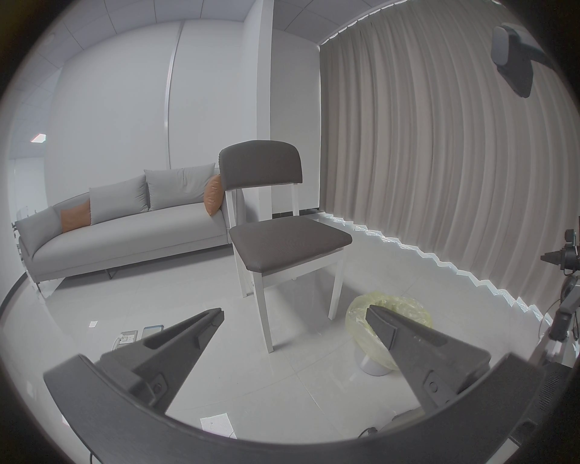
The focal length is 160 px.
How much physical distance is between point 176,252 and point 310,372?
3.832 ft

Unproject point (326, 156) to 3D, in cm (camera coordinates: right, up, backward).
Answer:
(52.9, 112.8, -213.5)

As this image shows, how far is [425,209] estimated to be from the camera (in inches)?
46.17

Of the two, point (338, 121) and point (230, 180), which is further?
point (338, 121)

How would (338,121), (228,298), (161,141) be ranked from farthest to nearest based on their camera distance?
(338,121), (161,141), (228,298)

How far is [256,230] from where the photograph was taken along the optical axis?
1.960 feet

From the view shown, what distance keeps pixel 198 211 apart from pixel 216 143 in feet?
3.261

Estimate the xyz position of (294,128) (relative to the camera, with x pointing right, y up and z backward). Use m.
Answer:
(0.046, 1.441, -1.916)

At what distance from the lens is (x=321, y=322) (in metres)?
0.681

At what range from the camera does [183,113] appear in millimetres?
1238

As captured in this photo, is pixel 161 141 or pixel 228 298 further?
pixel 161 141

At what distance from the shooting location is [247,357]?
511 millimetres

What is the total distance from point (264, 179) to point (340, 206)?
163.7 centimetres

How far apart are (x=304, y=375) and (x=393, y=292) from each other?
2.327ft

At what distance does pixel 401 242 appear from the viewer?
1413 mm

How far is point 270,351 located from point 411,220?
5.105 ft

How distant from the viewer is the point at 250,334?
24.31 inches

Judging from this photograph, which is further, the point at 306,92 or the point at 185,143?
the point at 306,92

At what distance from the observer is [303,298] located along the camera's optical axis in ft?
2.744

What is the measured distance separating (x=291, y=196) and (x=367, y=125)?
132.4 cm

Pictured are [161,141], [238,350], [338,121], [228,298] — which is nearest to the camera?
[238,350]

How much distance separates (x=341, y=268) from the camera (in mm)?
586

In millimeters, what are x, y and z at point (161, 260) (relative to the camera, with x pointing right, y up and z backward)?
(-1157, -253, -1147)
